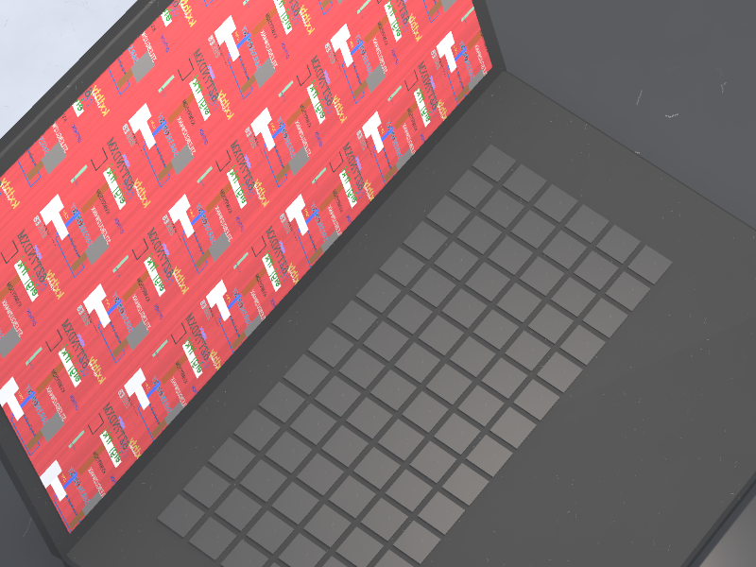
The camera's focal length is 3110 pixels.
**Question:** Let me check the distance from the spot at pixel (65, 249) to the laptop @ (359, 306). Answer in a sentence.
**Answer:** I'd say 0.19 metres.

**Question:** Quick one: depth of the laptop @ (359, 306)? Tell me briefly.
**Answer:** Maybe 1.51 metres.

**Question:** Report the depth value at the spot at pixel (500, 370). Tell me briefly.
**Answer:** 1.49 metres.

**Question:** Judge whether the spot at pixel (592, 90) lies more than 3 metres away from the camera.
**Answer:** no

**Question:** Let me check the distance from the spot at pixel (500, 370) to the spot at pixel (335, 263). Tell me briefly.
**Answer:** Just about 0.10 metres.

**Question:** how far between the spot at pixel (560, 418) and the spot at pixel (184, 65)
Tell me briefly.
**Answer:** Approximately 0.26 metres.

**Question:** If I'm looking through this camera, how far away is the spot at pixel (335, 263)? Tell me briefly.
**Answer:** Depth: 1.52 metres.

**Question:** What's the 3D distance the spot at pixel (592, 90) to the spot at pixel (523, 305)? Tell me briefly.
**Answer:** Estimated: 0.14 metres.

